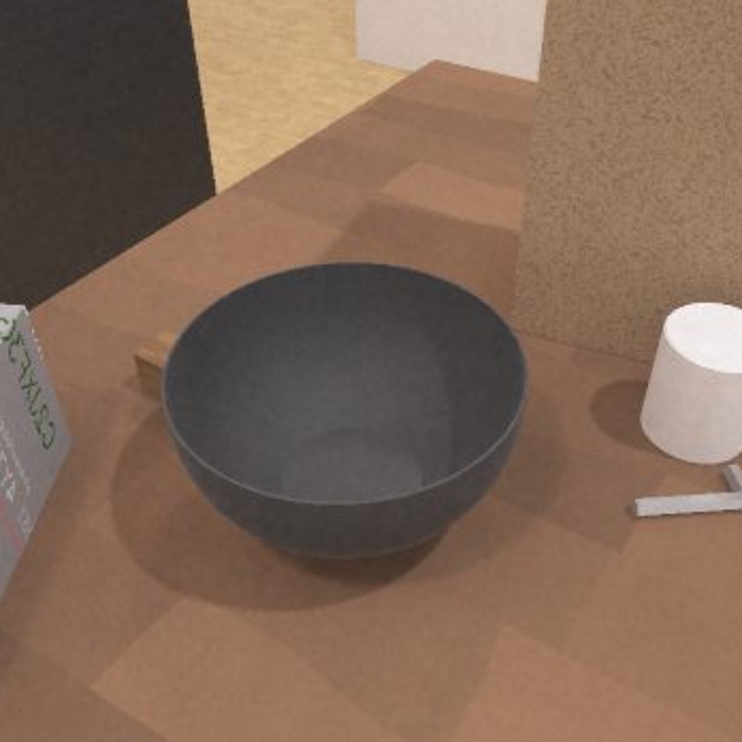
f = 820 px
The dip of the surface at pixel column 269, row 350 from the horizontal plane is 64°.
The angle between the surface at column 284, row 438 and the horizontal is 35°.
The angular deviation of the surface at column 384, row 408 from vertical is 55°.
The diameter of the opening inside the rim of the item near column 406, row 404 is 12.9 centimetres.
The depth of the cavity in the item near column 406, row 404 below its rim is 6.3 centimetres.
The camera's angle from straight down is 49°.
